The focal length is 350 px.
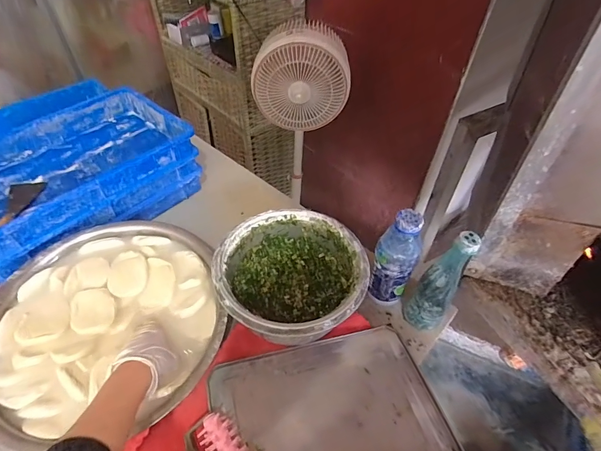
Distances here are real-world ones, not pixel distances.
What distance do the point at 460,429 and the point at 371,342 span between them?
0.382 metres

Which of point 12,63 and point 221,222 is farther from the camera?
point 12,63

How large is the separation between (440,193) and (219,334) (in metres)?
0.797

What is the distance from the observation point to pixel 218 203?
95.6cm

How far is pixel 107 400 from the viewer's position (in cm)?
35.8

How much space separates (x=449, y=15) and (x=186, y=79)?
1.043 metres

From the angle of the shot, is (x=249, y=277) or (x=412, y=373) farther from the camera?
(x=249, y=277)

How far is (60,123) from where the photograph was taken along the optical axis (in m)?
0.800

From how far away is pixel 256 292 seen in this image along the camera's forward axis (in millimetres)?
643

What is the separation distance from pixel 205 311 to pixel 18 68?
1379mm

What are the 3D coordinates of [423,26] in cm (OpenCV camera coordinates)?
(33.1, -54.3, 99.1)

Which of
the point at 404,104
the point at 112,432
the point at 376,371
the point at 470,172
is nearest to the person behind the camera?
the point at 112,432

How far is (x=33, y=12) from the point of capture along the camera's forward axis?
3.991 ft

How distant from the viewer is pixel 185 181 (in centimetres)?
81.4

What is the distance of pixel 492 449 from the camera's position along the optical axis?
2.499 ft

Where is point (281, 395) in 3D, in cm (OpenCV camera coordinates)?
(-3.2, 27.2, 54.9)

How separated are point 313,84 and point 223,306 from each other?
0.617 m

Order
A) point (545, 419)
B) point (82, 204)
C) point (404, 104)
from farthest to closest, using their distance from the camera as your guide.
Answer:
point (404, 104) > point (545, 419) > point (82, 204)

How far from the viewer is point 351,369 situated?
0.583m

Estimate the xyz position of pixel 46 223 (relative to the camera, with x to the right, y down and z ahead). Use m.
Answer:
(-0.466, -0.004, 0.607)

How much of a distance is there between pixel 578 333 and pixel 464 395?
0.370 m

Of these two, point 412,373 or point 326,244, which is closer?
point 412,373

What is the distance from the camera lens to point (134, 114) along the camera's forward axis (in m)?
0.905
